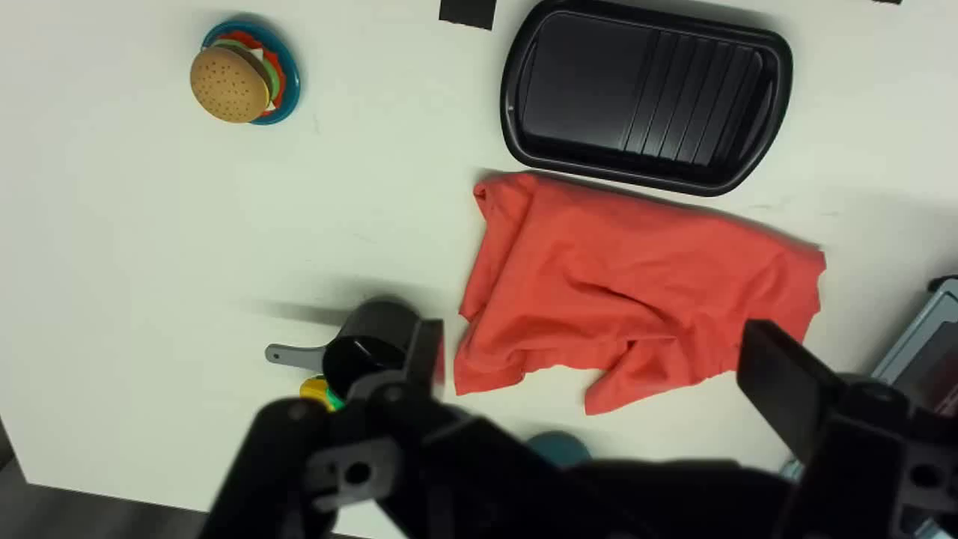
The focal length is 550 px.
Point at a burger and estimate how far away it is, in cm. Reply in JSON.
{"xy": [227, 84], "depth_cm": 47.5}
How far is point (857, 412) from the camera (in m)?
0.11
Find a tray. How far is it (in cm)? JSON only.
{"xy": [580, 90], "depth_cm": 52.1}
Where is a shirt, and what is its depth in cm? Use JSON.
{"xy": [613, 277], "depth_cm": 61.3}
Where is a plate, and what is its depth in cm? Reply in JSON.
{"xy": [292, 80], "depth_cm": 52.2}
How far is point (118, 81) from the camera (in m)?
0.56
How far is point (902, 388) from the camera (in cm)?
60.1
